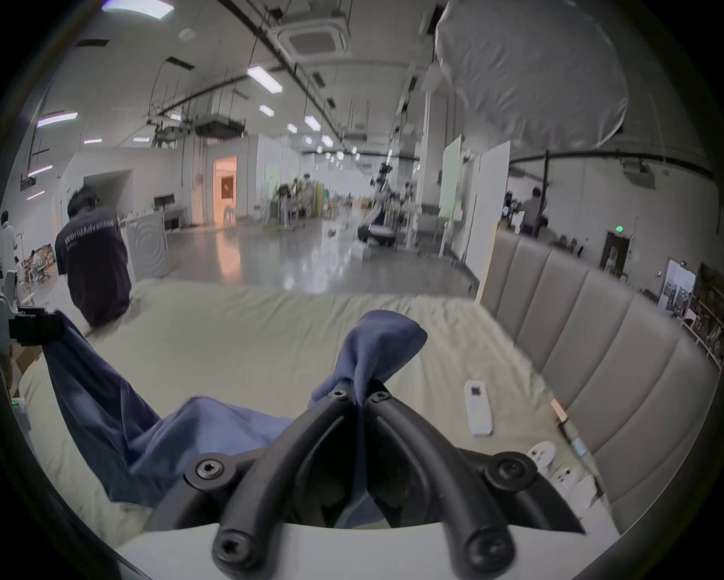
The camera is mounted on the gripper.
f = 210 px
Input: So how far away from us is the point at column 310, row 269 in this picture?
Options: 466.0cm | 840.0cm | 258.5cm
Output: 258.5cm
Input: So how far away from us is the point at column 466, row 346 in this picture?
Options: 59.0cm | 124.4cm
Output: 59.0cm
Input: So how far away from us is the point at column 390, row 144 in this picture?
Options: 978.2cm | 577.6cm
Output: 577.6cm
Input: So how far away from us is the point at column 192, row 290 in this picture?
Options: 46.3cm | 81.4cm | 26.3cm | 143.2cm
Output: 81.4cm
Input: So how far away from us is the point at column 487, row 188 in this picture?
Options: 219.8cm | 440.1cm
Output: 219.8cm
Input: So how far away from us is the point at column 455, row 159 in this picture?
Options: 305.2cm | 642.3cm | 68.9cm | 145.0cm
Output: 305.2cm
